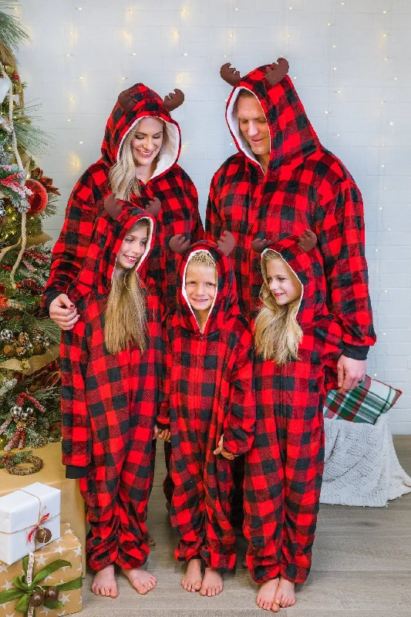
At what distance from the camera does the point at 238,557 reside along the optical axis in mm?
2385

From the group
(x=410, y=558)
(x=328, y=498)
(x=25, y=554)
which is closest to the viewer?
(x=25, y=554)

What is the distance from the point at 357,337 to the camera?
215cm

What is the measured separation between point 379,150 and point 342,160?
0.20m

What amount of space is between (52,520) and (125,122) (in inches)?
51.7

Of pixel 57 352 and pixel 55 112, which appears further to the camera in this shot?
pixel 55 112

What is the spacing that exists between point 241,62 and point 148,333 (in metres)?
1.71

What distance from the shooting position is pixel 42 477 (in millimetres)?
2195

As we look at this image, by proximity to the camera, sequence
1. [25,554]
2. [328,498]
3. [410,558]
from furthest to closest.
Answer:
[328,498] > [410,558] > [25,554]

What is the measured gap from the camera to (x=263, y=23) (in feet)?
10.5

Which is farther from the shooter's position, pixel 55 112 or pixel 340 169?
pixel 55 112

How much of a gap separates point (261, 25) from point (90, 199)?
60.6 inches

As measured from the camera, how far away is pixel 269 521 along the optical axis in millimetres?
2123

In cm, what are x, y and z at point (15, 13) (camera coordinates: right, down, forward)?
(-91, -140, 310)

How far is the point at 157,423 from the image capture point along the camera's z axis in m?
2.23

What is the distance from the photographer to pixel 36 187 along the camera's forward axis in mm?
2422

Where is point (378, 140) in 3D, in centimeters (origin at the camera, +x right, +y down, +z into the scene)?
(89, -86, 335)

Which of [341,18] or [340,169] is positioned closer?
[340,169]

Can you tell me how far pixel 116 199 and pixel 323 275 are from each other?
717mm

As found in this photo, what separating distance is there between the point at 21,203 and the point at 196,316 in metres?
0.74

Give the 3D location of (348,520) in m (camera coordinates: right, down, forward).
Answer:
(0.59, 0.87, 2.68)

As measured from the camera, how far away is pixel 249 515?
2.15 m

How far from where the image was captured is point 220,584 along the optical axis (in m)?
2.20
